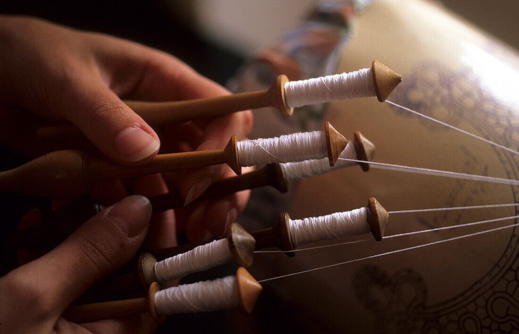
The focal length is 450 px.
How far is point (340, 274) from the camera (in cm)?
18.8
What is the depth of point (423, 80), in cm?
20.4
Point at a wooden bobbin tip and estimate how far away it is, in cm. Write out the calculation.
Position in the image: (247, 289)
Edges: (242, 266), (250, 312)
Size in the image = √((250 - 242)² + (312 - 266)²) = 47 px
Actual size ≈ 1.4 cm
Distance from the camera = focal length × actual size / size in the image = 450 × 1.4 / 47 = 13.4 cm
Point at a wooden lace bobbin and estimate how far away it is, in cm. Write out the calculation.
Position in the image: (223, 104)
Edges: (37, 132), (400, 78)
Size in the image = √((400 - 37)² + (132 - 78)²) = 367 px
Actual size ≈ 14.5 cm
Distance from the camera = focal length × actual size / size in the image = 450 × 14.5 / 367 = 17.8 cm
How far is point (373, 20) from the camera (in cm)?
23.1
